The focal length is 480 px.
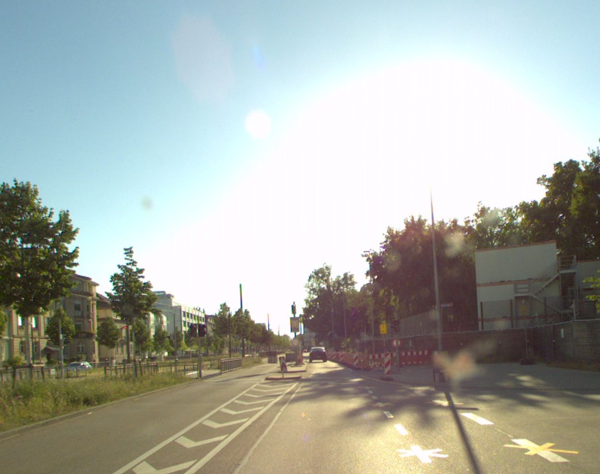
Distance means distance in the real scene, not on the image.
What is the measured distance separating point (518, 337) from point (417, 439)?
2544cm

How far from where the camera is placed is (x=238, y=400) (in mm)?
14587

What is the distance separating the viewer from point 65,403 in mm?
12497

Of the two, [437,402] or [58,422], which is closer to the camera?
[58,422]

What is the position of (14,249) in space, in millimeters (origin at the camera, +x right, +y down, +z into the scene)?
(-8120, 471, 14874)

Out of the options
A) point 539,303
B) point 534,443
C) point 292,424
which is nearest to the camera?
point 534,443

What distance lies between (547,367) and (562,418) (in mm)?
16221

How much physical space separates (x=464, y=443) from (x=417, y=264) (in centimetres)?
4605

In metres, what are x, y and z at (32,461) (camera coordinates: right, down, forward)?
(-3.87, 3.21, 6.87)

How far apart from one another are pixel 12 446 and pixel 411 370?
931 inches

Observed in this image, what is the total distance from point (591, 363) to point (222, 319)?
30561mm

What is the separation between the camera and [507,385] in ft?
52.4

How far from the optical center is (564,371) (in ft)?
63.6

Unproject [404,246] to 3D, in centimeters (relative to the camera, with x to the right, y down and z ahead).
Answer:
(1214, 113, 5568)

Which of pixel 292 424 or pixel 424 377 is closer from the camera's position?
pixel 292 424

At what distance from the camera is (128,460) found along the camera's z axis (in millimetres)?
6688

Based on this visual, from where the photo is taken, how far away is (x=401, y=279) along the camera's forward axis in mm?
50703

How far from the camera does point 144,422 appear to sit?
10497mm

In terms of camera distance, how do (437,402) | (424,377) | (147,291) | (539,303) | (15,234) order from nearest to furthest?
(437,402) → (15,234) → (424,377) → (147,291) → (539,303)

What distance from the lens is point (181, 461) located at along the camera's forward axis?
21.1 ft

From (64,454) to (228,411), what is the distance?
4.88 m

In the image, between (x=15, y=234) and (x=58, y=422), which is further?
(x=15, y=234)

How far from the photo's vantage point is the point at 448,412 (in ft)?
32.1
